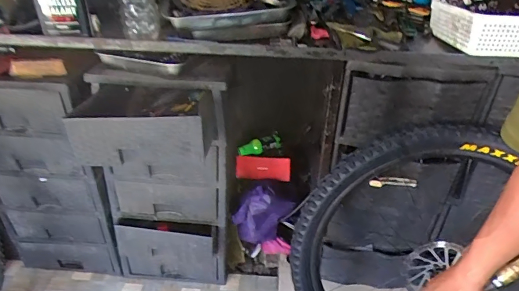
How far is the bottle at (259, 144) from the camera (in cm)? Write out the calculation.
Edge pixels: (237, 152), (281, 139)
Real span: about 17.3 cm
Apparent span = sqrt((281 - 237)^2 + (152 - 139)^2) = 46 px
Focal length: about 400 px
Depth = focal length * real span / apparent span = 400 * 17.3 / 46 = 150.4 cm
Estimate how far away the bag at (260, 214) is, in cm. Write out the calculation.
Edge pixels: (275, 191), (243, 241)
Real span: about 20.1 cm
Apparent span = sqrt((275 - 243)^2 + (241 - 191)^2) = 59 px
Depth = focal length * real span / apparent span = 400 * 20.1 / 59 = 136.3 cm
